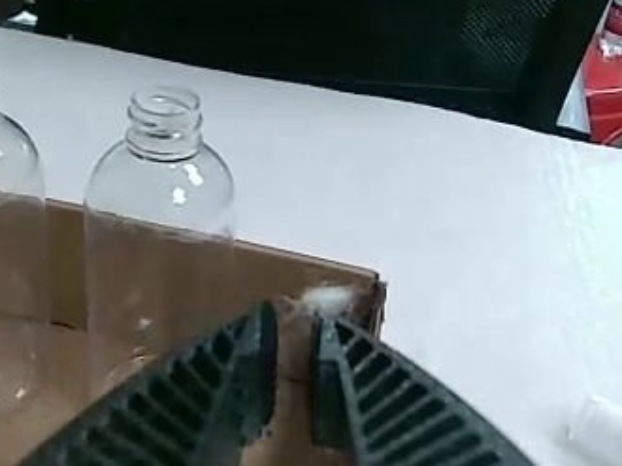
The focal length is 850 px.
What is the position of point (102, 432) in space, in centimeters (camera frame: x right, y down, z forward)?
(-2.5, 2.4, 10.4)

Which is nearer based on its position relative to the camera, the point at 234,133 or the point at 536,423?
the point at 536,423

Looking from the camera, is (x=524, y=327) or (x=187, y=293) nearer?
(x=187, y=293)

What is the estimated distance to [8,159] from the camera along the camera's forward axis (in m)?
0.234

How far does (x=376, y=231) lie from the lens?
39.0 cm

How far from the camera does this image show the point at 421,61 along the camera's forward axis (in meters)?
0.695

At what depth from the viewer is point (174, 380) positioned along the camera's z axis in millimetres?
118

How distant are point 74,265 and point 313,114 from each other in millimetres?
208

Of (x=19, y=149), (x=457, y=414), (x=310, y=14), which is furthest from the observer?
(x=310, y=14)

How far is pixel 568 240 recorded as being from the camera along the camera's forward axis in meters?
0.404

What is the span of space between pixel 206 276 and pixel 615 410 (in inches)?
6.06

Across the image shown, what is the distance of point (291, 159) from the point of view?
43.1 centimetres

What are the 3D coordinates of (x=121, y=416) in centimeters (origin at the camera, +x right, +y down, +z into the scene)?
(-2.4, 2.3, 10.8)

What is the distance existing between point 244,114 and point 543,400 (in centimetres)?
23.1

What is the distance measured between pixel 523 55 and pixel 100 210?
1.690 ft

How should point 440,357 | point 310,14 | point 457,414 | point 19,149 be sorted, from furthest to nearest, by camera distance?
point 310,14
point 440,357
point 19,149
point 457,414

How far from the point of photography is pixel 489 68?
69.0cm

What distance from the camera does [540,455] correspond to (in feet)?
0.967

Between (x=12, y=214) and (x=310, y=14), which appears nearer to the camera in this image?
(x=12, y=214)

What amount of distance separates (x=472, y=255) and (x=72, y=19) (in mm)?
489

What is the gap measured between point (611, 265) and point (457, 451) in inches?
12.47

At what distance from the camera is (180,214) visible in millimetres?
232

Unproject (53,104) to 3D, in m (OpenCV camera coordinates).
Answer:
(-0.136, -0.068, 0.450)
